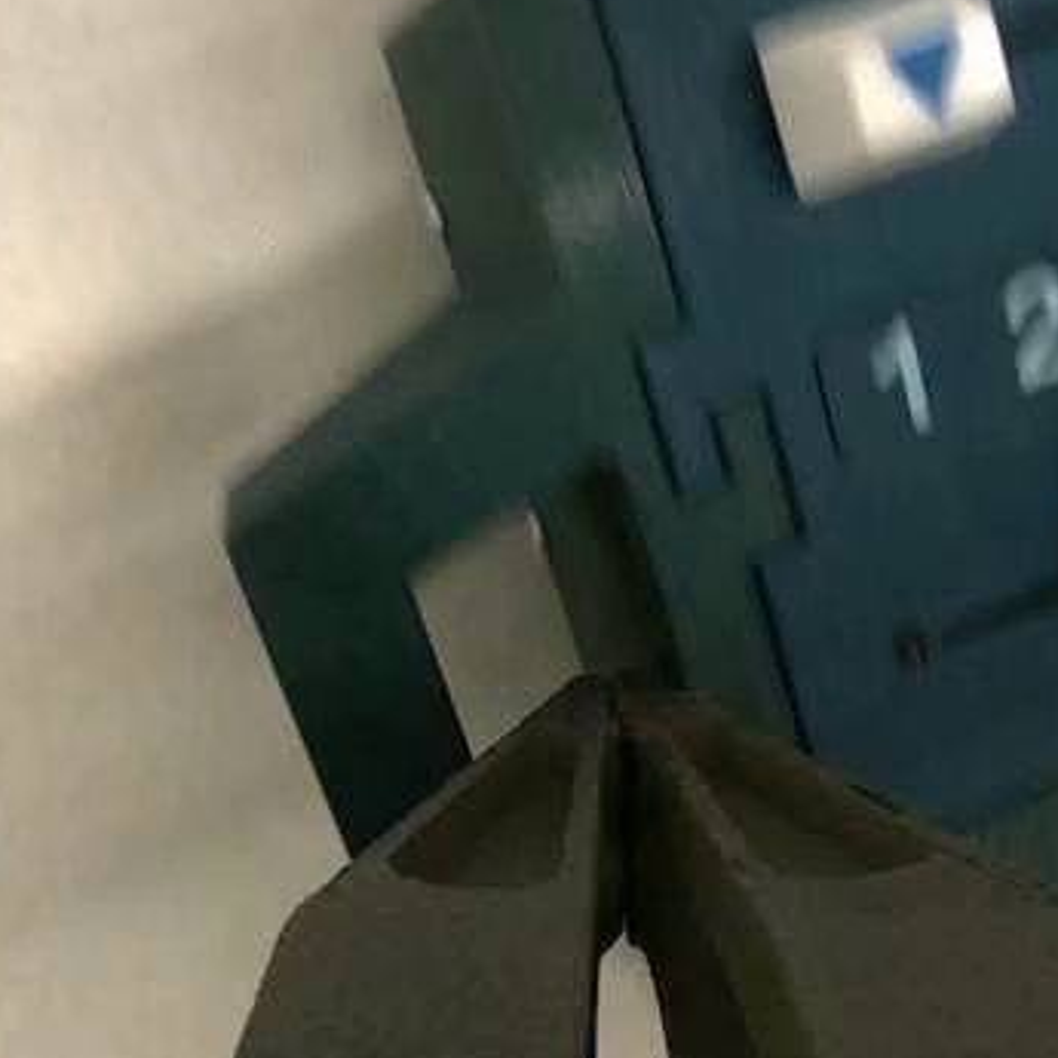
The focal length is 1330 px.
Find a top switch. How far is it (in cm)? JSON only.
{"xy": [881, 62], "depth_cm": 11.1}
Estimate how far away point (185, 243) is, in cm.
20.0
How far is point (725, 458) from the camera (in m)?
0.13
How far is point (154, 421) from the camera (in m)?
0.20
